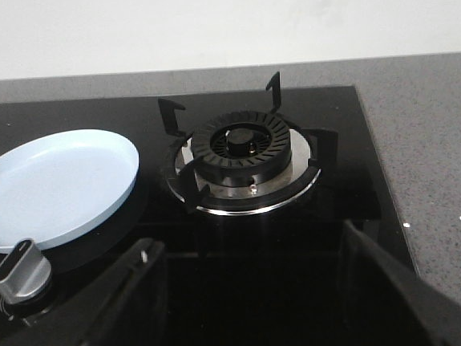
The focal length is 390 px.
the plate near [57, 185] horizontal side vs hand: Left
the plate near [57, 185] z-depth: 43.4cm
